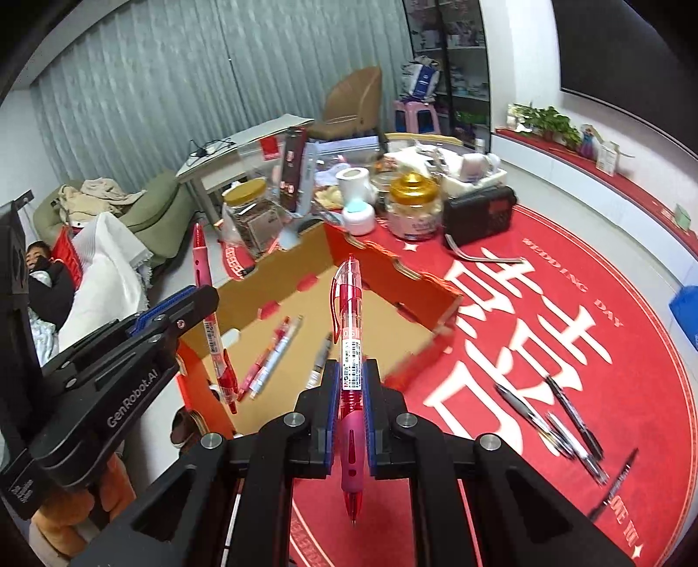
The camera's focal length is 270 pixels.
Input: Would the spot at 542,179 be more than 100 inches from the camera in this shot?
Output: no
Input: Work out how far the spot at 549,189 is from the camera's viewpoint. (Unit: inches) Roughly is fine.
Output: 51 inches
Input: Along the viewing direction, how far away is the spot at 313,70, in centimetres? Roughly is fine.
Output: 161 centimetres
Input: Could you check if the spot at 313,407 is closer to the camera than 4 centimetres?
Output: no
